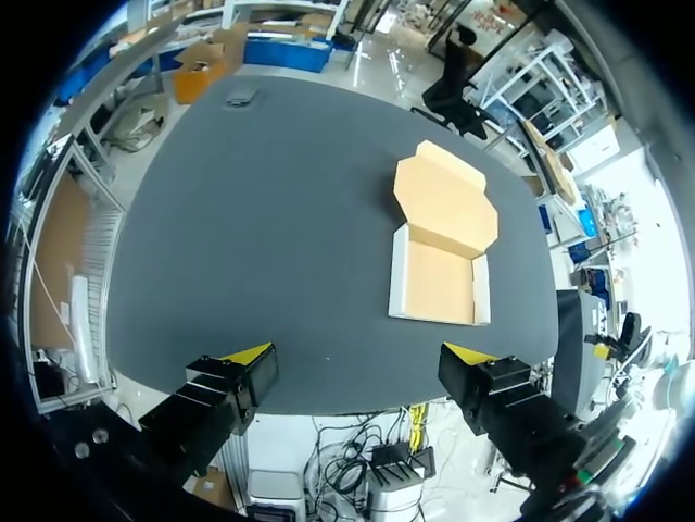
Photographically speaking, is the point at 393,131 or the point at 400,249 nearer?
the point at 400,249

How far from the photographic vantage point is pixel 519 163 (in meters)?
2.46

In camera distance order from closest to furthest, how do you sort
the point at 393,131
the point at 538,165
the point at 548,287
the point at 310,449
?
the point at 393,131
the point at 548,287
the point at 310,449
the point at 538,165

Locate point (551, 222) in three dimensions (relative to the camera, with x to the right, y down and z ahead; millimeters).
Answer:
(2812, -680, 2394)

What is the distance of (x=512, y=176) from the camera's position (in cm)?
66.9

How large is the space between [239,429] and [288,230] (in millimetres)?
297

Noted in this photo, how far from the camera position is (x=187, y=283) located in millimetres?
256

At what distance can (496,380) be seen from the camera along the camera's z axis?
61 millimetres

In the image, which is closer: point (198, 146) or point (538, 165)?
point (198, 146)

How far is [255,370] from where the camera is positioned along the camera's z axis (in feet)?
0.28

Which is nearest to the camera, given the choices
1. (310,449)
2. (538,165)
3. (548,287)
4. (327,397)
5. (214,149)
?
(327,397)

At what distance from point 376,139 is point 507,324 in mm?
524

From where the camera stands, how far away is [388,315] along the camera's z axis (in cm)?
35.0

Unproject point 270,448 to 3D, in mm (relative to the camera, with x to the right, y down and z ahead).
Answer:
(-381, 787, 721)

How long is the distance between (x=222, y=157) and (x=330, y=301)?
0.32 meters

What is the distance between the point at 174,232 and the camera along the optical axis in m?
0.26

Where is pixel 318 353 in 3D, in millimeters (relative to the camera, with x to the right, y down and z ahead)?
(-54, 117, 299)

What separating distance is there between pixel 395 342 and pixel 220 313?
0.857 feet

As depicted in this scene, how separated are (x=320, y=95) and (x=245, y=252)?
43.0cm

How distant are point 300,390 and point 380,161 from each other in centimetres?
43.5

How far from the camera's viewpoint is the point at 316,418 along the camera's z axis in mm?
840

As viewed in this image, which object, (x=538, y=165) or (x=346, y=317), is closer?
(x=346, y=317)

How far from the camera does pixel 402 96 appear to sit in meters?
1.81
